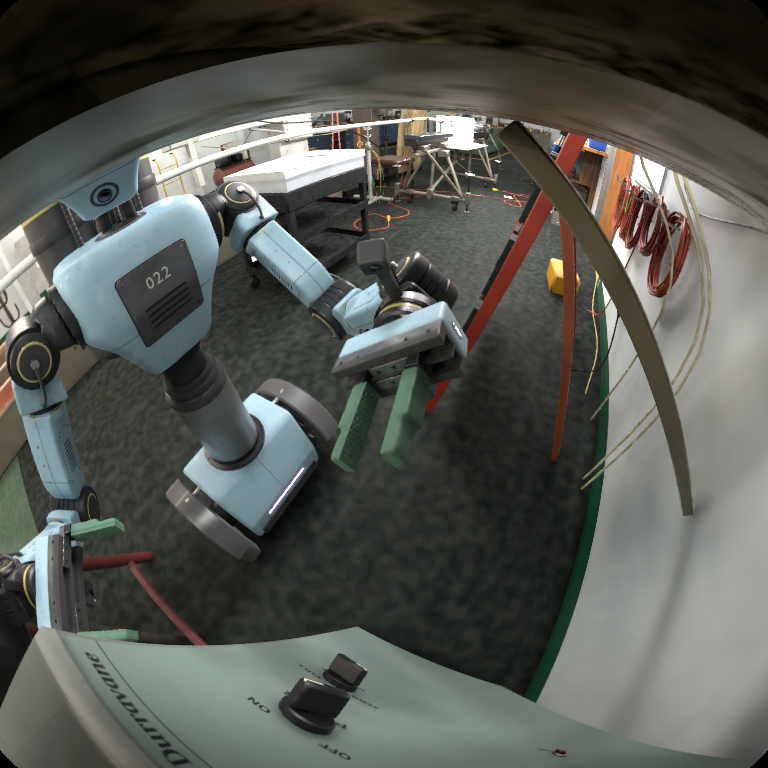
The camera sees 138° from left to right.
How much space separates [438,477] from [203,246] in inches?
41.09

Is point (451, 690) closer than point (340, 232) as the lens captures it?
Yes

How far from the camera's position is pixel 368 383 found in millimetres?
269

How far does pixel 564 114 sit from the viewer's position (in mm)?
38

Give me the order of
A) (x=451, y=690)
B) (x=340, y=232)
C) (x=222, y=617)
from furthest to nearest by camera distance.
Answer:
1. (x=340, y=232)
2. (x=222, y=617)
3. (x=451, y=690)

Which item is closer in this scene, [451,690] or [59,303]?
[59,303]

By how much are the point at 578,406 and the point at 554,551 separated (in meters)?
0.72

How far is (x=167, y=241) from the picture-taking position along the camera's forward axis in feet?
1.27

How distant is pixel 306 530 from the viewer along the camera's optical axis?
102.0 centimetres

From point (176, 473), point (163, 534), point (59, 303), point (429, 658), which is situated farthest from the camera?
point (176, 473)

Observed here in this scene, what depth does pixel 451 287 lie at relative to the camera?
337mm

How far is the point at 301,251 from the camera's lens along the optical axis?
0.56m

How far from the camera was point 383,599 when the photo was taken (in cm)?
85.8

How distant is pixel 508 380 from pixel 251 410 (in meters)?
1.14

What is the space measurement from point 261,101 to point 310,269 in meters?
0.58

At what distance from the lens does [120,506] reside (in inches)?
40.22

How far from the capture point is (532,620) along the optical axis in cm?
76.3

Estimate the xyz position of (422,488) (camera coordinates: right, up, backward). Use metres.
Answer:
(0.141, -0.382, -1.122)

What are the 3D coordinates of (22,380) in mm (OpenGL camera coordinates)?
(-521, 5, -246)

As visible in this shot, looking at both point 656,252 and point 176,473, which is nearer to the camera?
point 656,252

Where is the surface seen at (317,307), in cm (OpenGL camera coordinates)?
(-12.3, 14.2, -57.3)

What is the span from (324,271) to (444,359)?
422mm

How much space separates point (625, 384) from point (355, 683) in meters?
1.39
